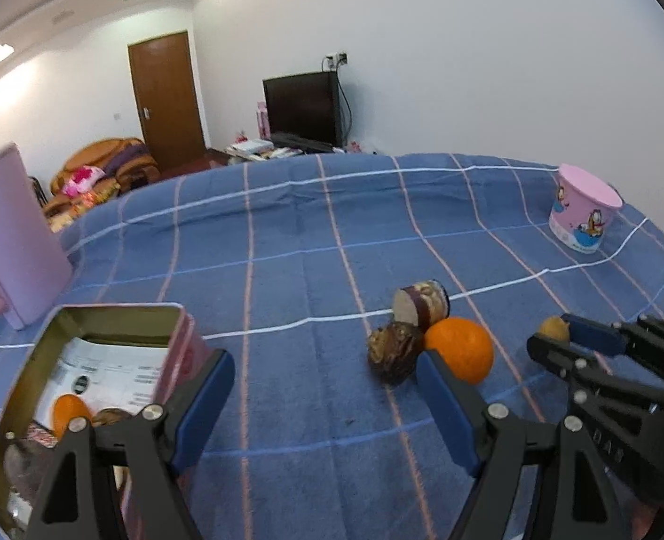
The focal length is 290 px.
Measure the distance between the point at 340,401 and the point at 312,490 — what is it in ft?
0.186

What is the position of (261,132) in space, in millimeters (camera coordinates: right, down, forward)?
(-565, -1123, 2107)

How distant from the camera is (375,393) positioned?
16.1cm

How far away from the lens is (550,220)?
30.5 cm

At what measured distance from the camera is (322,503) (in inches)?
4.25

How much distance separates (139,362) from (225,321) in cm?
7.8

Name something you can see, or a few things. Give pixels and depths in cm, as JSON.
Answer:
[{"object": "pink rectangular tin box", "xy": [98, 379], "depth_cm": 15.9}]

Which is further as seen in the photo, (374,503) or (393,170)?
(393,170)

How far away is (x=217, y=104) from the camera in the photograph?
116.35 inches

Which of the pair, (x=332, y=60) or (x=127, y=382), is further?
(x=332, y=60)

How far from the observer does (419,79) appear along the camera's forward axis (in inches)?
40.50

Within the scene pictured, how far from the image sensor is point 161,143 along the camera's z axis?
324.6cm

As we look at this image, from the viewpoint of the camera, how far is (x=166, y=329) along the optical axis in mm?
176

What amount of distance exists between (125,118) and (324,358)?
4.276 meters

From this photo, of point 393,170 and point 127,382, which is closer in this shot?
point 127,382

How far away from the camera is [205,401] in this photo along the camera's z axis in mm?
80

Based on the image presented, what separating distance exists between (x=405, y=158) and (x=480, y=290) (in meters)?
0.192

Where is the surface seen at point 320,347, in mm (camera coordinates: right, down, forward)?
(-8, 52, 190)
